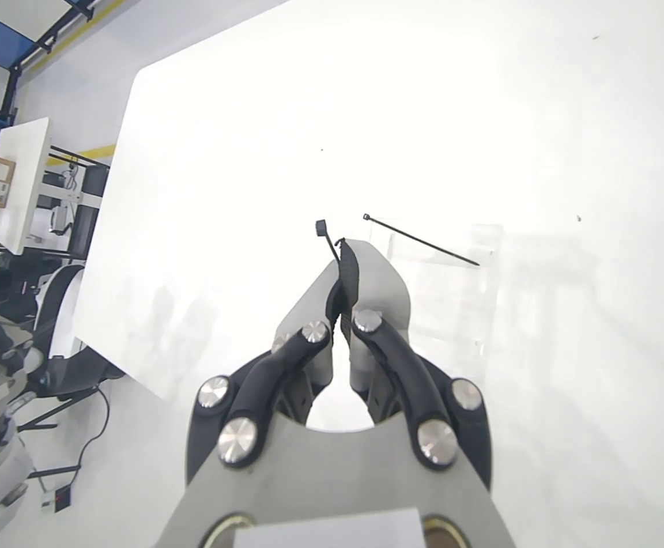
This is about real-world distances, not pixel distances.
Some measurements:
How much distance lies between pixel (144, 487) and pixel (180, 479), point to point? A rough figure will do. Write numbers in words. One foot.
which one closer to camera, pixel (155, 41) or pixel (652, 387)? Pixel (652, 387).
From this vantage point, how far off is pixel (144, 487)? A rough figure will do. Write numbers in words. Five feet.
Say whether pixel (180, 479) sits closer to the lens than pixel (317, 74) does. Nope.
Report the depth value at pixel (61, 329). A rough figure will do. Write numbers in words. Five feet.
